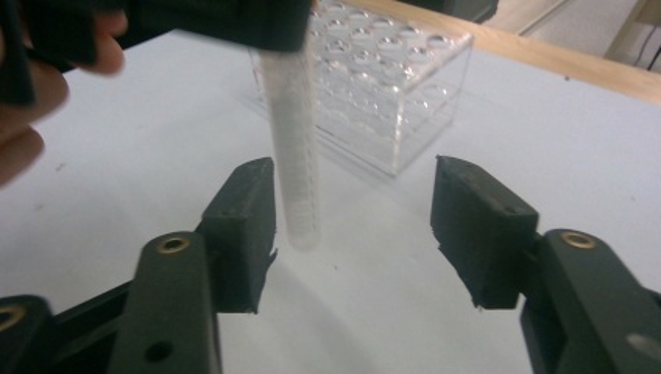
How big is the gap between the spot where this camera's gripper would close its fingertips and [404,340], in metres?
0.10

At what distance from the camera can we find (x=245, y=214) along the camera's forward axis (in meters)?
0.07

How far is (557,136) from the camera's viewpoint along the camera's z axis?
261 millimetres

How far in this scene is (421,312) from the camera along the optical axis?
0.584 ft

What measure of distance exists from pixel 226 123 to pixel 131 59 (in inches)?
6.99

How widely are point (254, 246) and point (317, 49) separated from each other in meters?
0.18

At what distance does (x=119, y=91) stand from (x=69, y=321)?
337 mm

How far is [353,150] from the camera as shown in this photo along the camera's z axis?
0.862 feet

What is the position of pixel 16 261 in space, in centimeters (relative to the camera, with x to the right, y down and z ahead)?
(-19.4, 4.6, 20.8)

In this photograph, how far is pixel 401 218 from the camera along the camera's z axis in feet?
0.71

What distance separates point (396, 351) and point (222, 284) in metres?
0.12

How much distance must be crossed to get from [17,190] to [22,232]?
0.151 ft

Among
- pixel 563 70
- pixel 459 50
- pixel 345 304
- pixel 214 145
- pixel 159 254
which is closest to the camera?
pixel 159 254

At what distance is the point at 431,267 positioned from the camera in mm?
195

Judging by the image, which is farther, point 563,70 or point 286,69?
point 563,70

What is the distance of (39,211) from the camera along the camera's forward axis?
235 millimetres

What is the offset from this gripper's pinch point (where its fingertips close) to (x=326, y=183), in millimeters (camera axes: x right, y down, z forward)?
(-11, -9, 130)

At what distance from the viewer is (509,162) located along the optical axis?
24.6 centimetres

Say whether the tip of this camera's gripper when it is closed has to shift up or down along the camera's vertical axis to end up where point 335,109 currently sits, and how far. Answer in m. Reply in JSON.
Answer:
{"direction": "up", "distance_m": 0.063}

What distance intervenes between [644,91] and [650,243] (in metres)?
0.21

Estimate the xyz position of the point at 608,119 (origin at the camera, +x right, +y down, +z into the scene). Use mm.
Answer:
(225, -55, 271)

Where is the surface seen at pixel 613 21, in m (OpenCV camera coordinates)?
(1.541, -0.902, 1.833)

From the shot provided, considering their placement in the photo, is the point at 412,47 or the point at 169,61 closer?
the point at 412,47

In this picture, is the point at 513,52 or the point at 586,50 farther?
the point at 586,50

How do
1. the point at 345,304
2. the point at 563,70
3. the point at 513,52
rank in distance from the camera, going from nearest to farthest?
the point at 345,304, the point at 563,70, the point at 513,52

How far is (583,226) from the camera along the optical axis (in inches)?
8.18

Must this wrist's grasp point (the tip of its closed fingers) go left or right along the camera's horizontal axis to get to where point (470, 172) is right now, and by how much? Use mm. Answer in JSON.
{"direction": "right", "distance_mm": 30}
